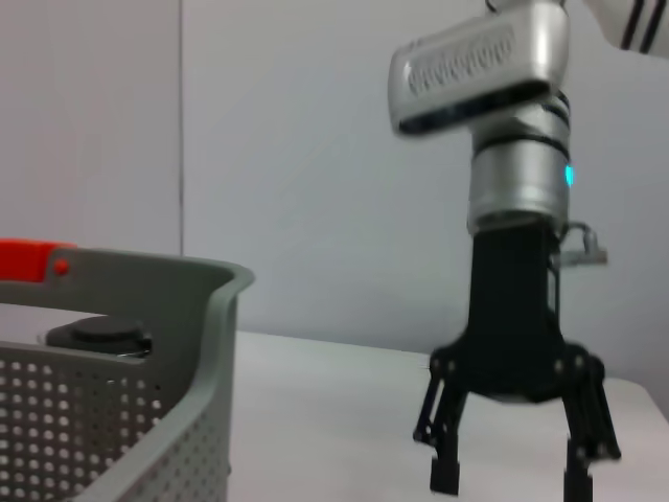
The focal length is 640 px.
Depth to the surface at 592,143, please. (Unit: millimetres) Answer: Approximately 718 mm.
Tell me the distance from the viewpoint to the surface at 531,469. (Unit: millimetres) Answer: Approximately 516 mm.
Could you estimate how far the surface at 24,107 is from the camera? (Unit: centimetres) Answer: Approximately 83.2 cm.
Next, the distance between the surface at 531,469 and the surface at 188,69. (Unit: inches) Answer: Approximately 23.6 in.
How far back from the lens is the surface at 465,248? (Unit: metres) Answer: Approximately 0.775 m.
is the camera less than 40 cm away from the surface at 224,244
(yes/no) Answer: No.
